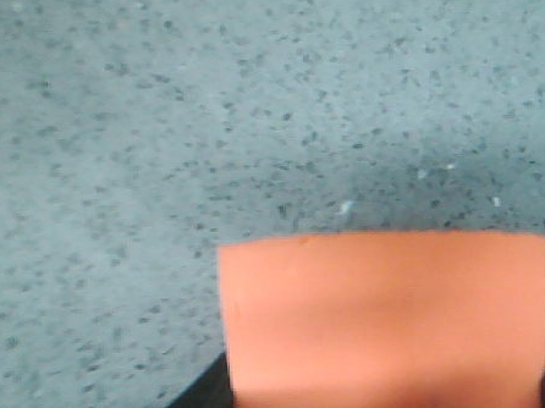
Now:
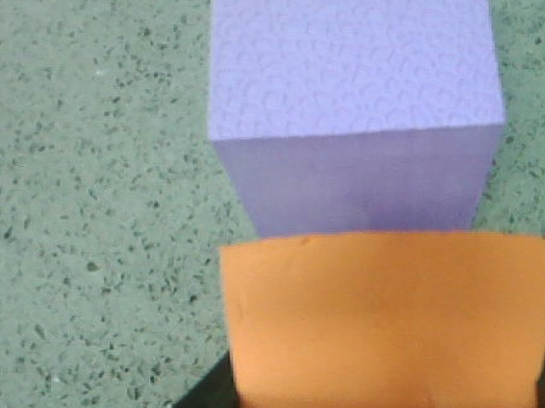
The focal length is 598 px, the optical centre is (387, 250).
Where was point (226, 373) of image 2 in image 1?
on the gripper
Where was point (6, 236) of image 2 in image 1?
out of view
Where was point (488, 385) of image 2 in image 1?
moved
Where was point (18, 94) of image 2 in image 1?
out of view
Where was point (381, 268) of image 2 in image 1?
moved
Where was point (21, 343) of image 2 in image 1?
out of view
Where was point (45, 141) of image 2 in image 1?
out of view
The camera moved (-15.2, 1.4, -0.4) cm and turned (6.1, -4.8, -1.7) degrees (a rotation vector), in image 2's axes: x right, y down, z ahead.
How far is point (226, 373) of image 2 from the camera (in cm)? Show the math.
Match in image 1: it moves with the camera, so can't triangulate
Depth by eye ≈ 10.4 cm
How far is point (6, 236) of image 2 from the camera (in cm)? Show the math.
Match in image 1: out of view, so can't triangulate
Depth by eye ≈ 17.6 cm
